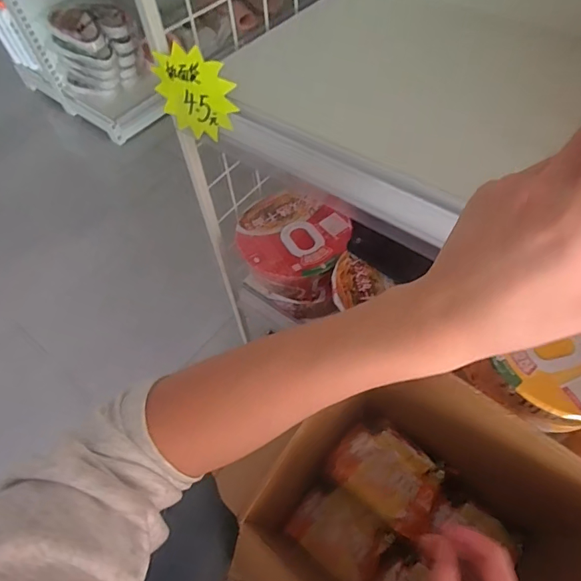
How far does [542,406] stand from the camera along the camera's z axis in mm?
401

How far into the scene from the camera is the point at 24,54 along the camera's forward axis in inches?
76.13

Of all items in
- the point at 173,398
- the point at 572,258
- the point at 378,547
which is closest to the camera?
the point at 572,258

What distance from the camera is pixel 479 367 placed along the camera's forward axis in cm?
48.7

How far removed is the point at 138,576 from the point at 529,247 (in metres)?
0.25

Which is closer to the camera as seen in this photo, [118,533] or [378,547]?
[118,533]

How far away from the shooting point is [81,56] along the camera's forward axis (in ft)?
5.34

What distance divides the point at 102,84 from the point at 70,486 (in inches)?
73.63

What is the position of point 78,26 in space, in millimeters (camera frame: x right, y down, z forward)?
(-746, -929, 1600)

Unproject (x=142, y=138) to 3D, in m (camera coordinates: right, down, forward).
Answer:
(-0.633, -0.648, 1.918)

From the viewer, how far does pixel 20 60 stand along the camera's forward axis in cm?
195.4

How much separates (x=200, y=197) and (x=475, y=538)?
0.49 metres

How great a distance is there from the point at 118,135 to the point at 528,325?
1.94 metres

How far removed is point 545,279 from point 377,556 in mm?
559

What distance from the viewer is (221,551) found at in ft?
1.44

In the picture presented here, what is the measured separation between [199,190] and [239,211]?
0.09m

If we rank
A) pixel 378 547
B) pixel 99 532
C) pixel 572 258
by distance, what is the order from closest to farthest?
pixel 572 258 → pixel 99 532 → pixel 378 547

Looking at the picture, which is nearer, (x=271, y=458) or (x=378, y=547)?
(x=271, y=458)

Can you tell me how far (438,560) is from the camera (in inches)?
12.85

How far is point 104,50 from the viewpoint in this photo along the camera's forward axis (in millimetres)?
1662

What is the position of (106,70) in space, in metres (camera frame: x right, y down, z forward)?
(-0.693, -0.826, 1.699)

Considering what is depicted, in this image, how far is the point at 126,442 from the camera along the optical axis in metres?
0.25

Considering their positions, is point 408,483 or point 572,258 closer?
point 572,258
